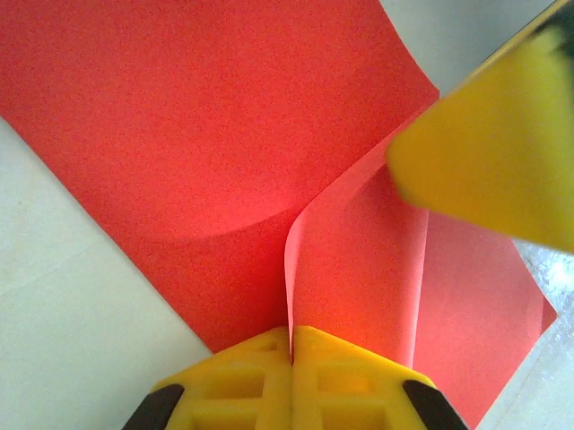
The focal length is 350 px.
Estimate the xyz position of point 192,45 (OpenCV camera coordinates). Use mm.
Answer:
(-23, -41, 84)

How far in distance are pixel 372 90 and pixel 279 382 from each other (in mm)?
82

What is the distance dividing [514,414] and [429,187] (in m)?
0.110

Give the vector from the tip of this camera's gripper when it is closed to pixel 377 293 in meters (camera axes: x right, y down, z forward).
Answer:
(0.024, -0.012, 0.007)

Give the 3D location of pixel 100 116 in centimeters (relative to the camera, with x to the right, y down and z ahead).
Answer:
(-4.2, -2.2, 7.8)

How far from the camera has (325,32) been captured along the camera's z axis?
97 millimetres

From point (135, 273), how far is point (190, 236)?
0.015 m

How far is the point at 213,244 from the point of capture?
0.087 m

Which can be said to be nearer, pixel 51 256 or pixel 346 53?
pixel 51 256

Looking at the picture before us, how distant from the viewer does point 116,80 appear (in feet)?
0.259

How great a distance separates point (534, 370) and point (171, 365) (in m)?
0.131

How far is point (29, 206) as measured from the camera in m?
0.074

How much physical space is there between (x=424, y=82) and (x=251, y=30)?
5.6cm

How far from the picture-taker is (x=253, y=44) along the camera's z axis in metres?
0.090

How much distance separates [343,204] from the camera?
0.096 metres

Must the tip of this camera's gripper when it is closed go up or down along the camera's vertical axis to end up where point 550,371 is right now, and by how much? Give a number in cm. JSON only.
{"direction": "down", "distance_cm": 2.6}

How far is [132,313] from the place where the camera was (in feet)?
0.267

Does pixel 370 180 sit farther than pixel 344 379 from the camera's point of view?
Yes

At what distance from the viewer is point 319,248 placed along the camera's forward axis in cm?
9.4

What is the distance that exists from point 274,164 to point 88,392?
2.72 inches

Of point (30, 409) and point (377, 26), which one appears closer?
point (30, 409)

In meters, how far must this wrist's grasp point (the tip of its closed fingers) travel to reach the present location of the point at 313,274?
0.020

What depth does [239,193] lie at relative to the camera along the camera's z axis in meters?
0.089

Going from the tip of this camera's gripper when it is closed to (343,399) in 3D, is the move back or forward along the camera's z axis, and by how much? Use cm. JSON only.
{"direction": "back", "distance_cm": 3.4}

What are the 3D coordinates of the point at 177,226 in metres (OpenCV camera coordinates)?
(-0.026, 0.003, 0.084)
